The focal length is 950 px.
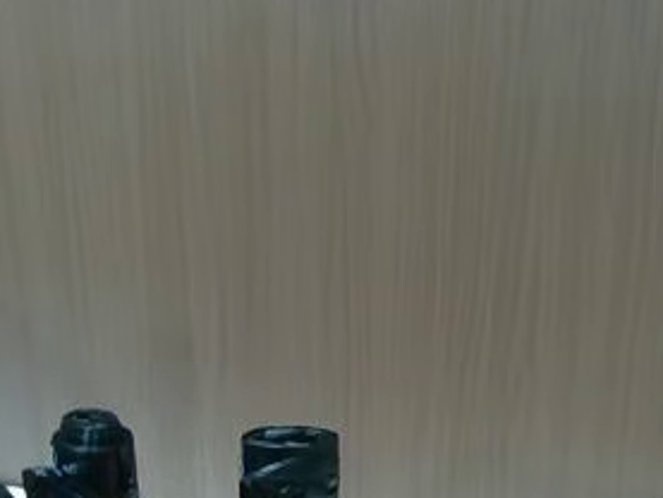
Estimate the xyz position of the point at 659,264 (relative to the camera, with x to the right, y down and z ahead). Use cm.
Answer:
(18.6, 0.9, 53.3)

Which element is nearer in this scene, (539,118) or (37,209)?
(539,118)

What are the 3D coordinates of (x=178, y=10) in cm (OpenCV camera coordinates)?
(-9.4, -14.5, 59.2)

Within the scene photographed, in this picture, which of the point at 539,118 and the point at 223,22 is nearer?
the point at 539,118

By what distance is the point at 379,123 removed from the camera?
22.32 inches

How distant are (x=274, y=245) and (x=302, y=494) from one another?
225 mm

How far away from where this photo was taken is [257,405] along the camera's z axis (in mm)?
639

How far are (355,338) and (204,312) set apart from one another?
4.17 inches

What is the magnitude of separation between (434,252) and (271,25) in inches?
6.58

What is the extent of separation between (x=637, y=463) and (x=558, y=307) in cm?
10.9

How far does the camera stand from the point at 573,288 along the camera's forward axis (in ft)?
1.814

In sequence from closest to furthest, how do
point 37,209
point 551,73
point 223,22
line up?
point 551,73
point 223,22
point 37,209

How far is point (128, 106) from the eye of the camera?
0.618 metres

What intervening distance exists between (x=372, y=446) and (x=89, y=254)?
0.233 metres

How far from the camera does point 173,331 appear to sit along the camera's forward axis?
2.117 feet

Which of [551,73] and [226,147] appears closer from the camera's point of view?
[551,73]

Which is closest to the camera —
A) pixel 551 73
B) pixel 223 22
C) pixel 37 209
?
pixel 551 73

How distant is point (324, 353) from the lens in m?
0.614

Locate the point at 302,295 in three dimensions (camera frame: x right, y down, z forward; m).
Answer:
(-0.018, 0.031, 0.609)

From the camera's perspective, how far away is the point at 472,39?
21.22 inches

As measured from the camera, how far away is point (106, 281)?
2.143 feet

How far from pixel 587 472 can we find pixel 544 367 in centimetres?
7.4

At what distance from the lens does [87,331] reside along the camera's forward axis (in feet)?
2.188
